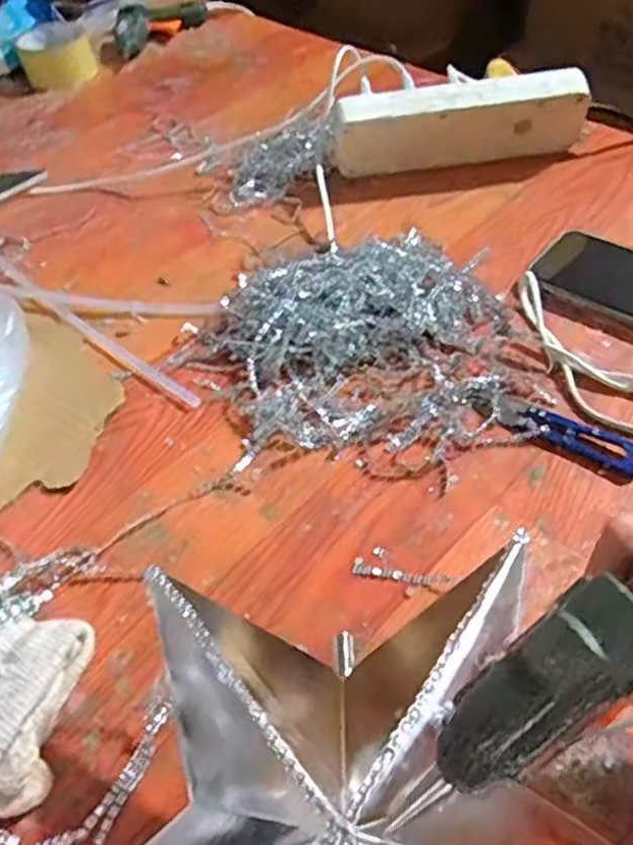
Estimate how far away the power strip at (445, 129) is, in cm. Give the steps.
Opposite edges: (333, 137), (589, 106)
Physical size: about 23.0 cm
Size in pixels = sqrt((589 - 333)^2 + (137 - 106)^2) = 258 px
Focal length: about 720 px
Depth = focal length * physical size / size in pixels = 720 * 23.0 / 258 = 64.2 cm
